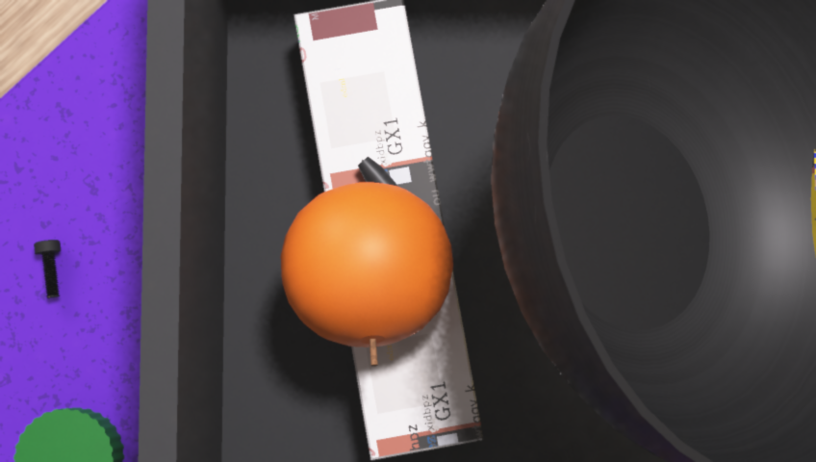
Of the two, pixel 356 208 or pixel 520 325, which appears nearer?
pixel 356 208

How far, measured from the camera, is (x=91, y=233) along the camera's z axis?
0.598 metres

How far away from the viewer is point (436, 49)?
0.604 metres

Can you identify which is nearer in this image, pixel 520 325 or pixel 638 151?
pixel 638 151

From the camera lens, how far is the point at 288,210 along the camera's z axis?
0.596m

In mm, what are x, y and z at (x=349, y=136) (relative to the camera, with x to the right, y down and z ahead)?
(-24, -39, 559)

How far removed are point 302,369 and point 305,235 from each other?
10.8 cm

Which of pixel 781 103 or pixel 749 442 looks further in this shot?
pixel 781 103

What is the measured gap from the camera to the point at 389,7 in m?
0.566

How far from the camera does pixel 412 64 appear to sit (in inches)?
22.16

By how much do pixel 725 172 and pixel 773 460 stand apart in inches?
4.75

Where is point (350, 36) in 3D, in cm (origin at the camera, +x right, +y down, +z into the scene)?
(-2.4, -8.2, 56.4)

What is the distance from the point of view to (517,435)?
1.920 ft

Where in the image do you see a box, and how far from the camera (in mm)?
(393, 134), 560 mm

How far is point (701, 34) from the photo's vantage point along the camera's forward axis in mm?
497

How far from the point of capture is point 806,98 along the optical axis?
0.507m

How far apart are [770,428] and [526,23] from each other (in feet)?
0.742

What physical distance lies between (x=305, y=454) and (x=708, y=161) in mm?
214
